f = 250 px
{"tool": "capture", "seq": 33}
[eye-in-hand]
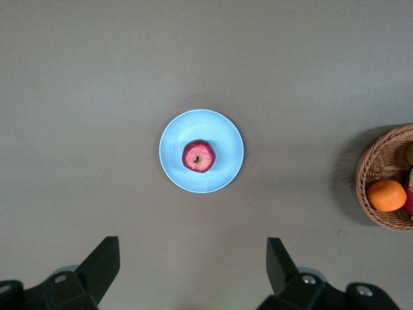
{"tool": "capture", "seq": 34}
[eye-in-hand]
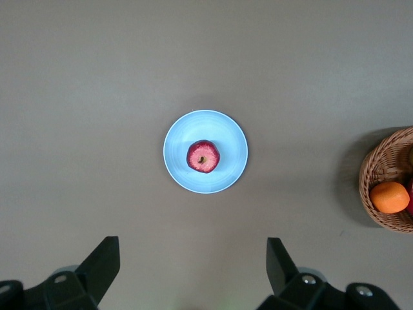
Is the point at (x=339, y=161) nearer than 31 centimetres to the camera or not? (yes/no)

no

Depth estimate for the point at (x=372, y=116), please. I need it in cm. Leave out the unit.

58.8

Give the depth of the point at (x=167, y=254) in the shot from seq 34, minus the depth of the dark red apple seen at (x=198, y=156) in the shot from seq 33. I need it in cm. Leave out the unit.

13.4

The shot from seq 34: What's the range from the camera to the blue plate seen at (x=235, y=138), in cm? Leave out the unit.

59.4

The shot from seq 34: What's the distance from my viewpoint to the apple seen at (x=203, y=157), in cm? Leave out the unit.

53.3

